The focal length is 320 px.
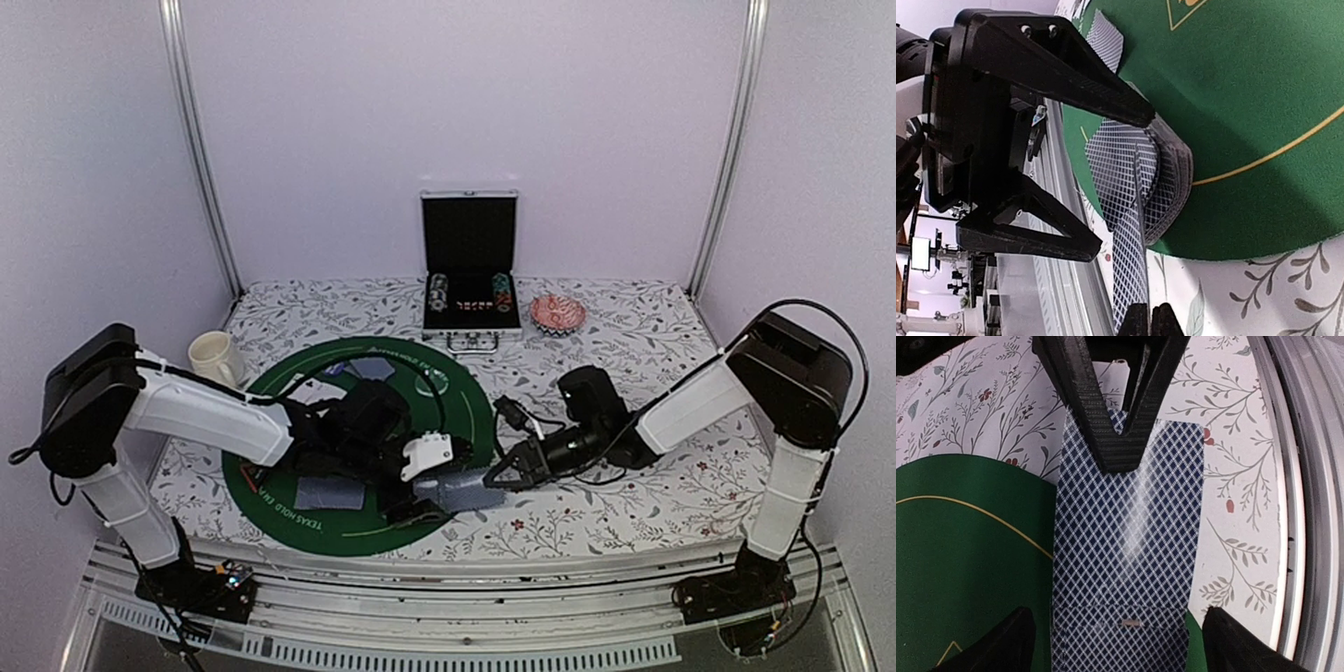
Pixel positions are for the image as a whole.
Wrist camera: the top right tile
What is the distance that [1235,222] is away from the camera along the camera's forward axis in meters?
0.122

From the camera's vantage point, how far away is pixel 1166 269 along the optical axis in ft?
0.525

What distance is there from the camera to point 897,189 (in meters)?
0.100

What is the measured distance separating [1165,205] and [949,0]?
0.643 metres

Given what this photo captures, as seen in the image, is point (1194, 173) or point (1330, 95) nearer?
point (1330, 95)

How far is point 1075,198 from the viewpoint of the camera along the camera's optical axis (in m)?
0.304

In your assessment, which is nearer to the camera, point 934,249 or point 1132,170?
point 1132,170

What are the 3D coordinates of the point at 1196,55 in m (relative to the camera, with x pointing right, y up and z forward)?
(0.040, 0.060, 0.156)

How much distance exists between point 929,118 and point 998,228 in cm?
6.6

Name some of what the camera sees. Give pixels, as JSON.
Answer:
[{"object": "playing card", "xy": [1126, 239]}]

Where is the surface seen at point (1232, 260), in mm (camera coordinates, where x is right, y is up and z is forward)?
(46, -38, 121)

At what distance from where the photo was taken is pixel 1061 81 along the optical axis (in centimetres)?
11.3

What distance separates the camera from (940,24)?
55.3 centimetres

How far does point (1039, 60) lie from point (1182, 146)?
75 mm

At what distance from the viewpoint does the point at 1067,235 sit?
175mm

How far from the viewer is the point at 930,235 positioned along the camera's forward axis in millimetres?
3252

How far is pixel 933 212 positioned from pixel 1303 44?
4.391 m

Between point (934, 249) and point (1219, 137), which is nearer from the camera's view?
point (1219, 137)
